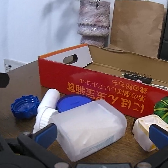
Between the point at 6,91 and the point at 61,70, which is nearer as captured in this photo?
the point at 61,70

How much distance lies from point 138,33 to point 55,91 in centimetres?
38.7

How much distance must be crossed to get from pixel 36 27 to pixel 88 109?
0.812 meters

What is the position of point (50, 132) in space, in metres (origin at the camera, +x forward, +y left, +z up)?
(0.113, 0.029, -0.040)

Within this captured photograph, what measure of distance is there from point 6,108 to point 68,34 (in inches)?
22.36

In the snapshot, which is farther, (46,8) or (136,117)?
(46,8)

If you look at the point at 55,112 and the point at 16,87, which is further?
the point at 16,87

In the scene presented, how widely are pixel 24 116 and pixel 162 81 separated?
38.8cm

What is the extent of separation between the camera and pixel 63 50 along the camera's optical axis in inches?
14.82

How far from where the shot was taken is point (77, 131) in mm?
159

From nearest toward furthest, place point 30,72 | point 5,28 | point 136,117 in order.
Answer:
point 136,117 → point 30,72 → point 5,28

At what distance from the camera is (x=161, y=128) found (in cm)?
10.3

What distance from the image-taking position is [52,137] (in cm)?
11.4

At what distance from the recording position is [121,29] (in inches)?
20.29

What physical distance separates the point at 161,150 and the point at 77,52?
1.298ft

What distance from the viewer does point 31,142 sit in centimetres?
7.6

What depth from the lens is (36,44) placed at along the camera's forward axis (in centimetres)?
87.0

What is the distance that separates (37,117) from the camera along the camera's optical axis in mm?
185

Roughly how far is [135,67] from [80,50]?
184 millimetres

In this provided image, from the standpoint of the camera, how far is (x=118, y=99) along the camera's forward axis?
9.28 inches

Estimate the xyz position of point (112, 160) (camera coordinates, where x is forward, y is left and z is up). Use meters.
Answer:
(0.157, -0.035, -0.097)

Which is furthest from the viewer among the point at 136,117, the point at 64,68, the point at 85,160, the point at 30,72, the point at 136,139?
the point at 30,72

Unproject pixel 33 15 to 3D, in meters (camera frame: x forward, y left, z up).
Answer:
(0.800, 0.345, 0.443)
